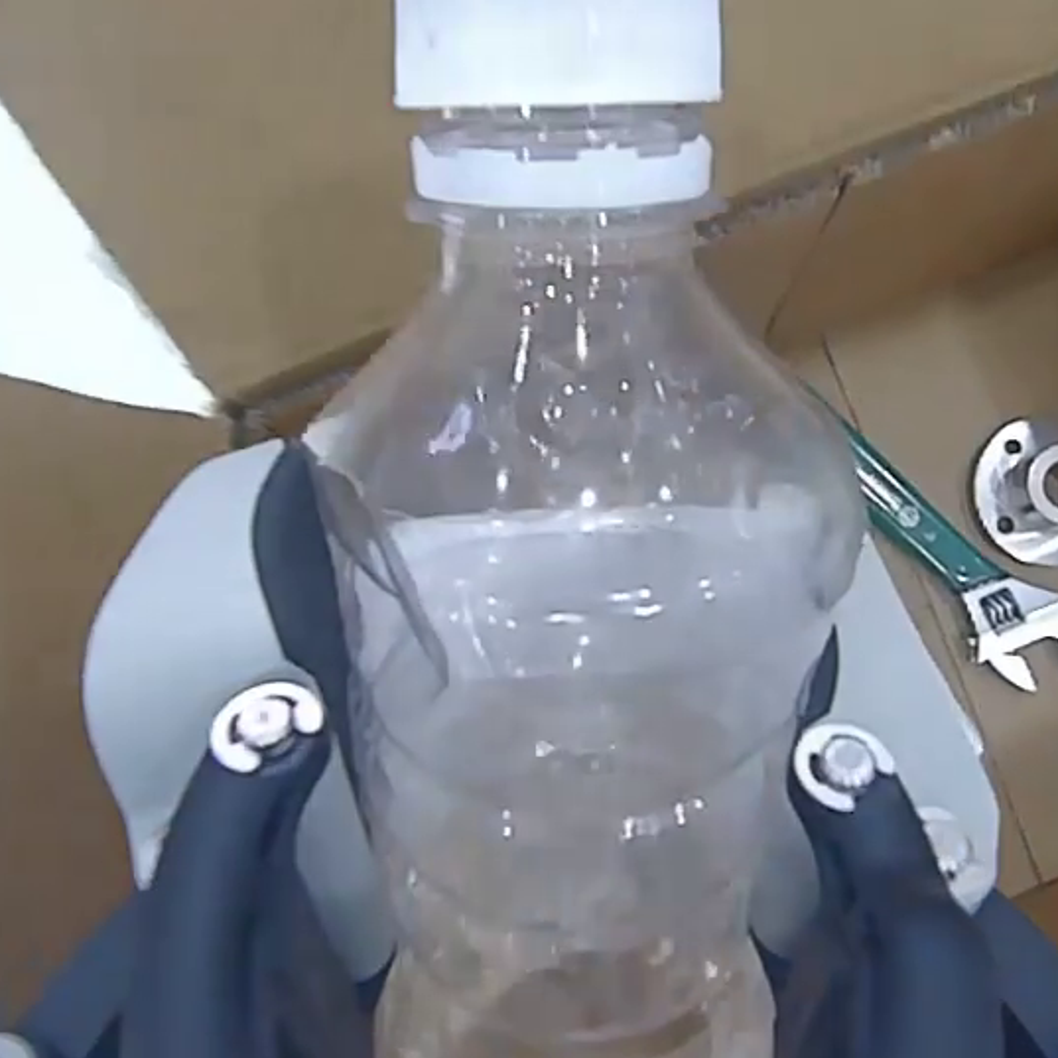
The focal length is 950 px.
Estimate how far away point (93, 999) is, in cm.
7.5
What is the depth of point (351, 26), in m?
0.165
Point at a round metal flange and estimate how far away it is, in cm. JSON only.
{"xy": [1041, 481], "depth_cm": 35.4}
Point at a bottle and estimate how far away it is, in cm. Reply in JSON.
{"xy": [594, 517], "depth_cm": 8.9}
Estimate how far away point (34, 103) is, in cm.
15.7
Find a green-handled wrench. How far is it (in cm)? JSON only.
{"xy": [1005, 611], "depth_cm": 35.2}
